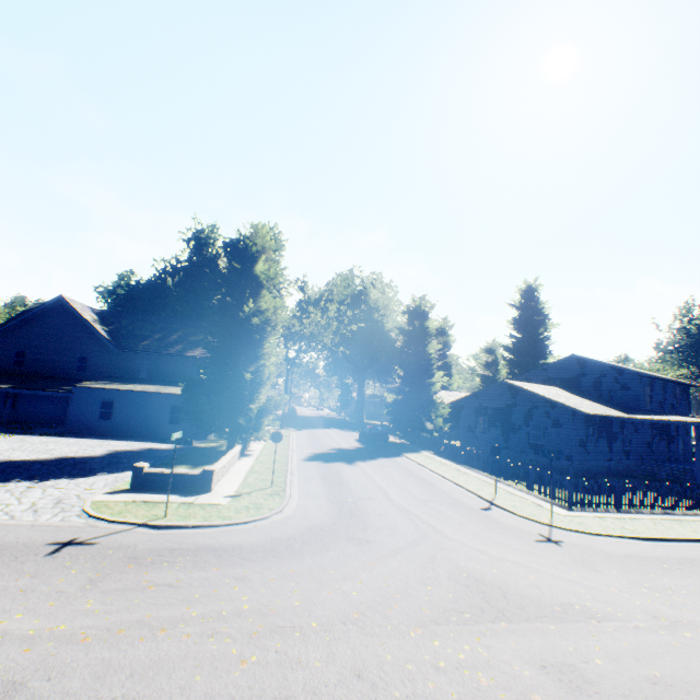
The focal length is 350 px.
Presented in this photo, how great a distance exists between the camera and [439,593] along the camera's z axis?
7.55 meters

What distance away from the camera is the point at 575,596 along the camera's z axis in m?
7.87

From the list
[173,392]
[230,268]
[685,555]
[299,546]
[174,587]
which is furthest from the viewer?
[173,392]

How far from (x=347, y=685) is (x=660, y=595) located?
8113mm

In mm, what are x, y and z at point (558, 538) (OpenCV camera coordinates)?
(6855, 6208, 11516)

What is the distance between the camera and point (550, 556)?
395 inches

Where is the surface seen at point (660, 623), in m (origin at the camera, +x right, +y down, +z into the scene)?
(6.26, 5.53, 7.06)

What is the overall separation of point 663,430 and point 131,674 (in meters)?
40.5

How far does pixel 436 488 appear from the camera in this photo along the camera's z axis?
17438 mm

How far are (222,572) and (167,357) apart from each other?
2894 cm

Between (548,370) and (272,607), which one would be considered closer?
(272,607)

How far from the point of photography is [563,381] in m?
35.0

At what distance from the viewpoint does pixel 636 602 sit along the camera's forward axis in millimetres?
7828

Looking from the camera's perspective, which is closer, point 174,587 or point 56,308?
point 174,587

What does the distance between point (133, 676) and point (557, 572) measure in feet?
30.7

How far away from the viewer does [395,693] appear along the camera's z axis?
191 inches

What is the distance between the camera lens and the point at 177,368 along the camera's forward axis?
107ft

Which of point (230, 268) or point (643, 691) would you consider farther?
point (230, 268)

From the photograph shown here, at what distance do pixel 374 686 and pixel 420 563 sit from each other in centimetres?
424

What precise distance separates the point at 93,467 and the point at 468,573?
650 inches

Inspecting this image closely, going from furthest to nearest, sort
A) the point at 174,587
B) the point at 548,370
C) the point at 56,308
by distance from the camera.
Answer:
the point at 548,370 > the point at 56,308 > the point at 174,587

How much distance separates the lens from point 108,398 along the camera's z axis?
2681cm

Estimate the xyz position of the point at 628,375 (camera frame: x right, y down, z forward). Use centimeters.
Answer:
(2411, 223, 3031)
